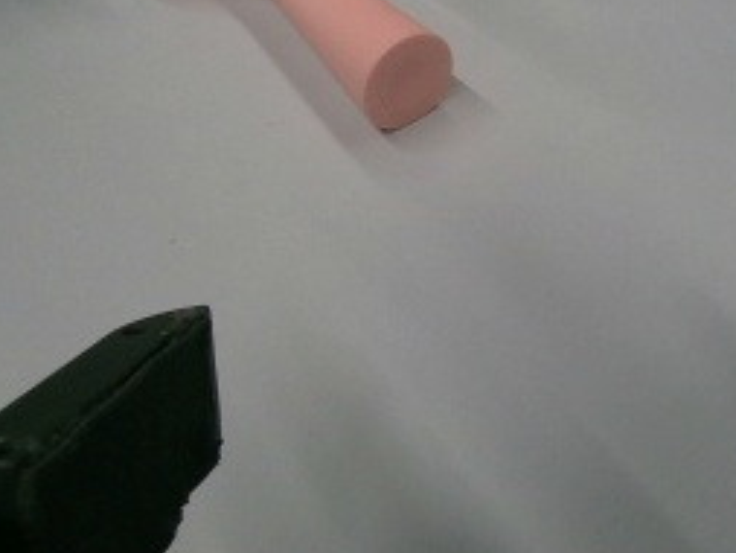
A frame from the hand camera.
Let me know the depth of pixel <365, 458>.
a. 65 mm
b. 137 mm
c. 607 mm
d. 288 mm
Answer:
b
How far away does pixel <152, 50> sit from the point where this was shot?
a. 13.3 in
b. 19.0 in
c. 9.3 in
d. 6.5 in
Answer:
c
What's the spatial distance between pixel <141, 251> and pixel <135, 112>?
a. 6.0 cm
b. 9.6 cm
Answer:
a
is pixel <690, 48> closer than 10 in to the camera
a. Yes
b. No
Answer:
a
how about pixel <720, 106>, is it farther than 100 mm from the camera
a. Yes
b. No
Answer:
a
